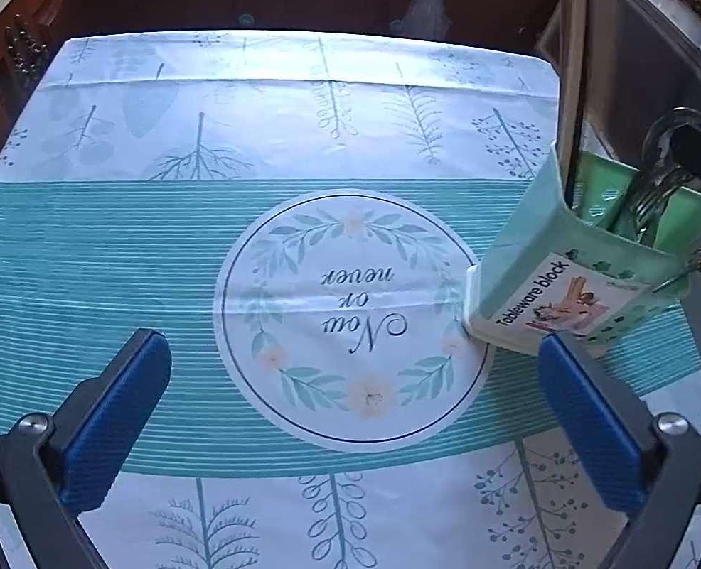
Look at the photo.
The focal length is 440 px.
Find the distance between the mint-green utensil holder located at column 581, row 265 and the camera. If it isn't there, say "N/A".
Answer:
21.1 cm
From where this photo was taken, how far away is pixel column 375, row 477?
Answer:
25.7 cm
